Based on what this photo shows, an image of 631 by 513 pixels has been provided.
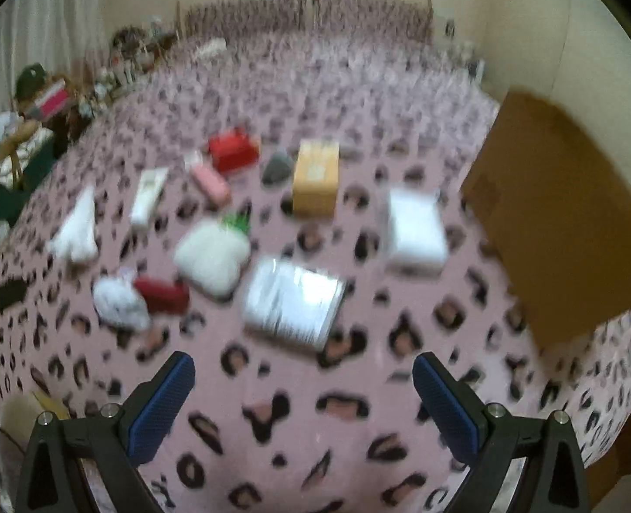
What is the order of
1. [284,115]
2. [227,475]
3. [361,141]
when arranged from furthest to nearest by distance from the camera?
[284,115] → [361,141] → [227,475]

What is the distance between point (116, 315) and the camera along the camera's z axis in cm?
20.2

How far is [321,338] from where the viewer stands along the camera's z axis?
19.9 centimetres

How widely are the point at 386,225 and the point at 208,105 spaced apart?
479mm

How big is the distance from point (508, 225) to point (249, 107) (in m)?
0.483

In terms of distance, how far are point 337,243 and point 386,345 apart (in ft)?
0.371

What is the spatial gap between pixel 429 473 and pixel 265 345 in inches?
7.66

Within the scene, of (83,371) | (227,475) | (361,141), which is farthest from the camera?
(361,141)

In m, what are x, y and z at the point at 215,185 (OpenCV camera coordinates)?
(-0.118, -0.086, 0.294)

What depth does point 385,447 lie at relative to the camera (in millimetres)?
175

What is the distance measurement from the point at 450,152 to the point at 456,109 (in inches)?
10.68

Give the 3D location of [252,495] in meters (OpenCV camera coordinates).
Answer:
(-0.050, 0.197, 0.151)

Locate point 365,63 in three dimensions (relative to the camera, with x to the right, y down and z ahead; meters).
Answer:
(0.174, -0.640, 0.708)

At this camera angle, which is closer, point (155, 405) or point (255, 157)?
point (155, 405)

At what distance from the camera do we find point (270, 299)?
0.693ft

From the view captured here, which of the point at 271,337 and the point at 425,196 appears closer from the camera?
the point at 271,337

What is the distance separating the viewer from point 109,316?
0.662 ft

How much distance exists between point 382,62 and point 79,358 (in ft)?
3.581

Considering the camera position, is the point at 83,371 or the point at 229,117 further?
the point at 229,117

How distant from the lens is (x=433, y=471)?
16.2 cm

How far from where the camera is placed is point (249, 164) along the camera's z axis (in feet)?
1.129

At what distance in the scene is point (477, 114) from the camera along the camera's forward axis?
0.513 metres

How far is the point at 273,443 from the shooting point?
6.95 inches
